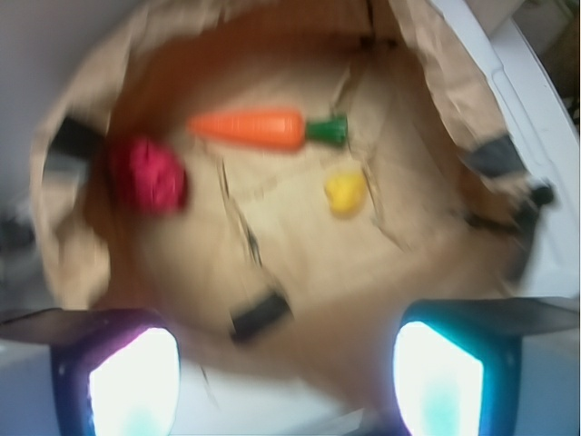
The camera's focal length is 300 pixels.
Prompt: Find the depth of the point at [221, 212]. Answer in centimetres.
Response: The point at [221, 212] sits about 24.7 cm away.

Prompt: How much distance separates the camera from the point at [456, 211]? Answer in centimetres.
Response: I'd estimate 21.4 cm.

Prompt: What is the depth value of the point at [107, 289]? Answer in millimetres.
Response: 142 mm, roughly.

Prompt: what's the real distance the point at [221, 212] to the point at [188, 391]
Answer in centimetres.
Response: Estimated: 16.1 cm.

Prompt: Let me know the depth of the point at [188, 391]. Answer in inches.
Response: 10.1 in from the camera.

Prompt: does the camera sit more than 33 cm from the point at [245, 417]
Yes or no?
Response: no

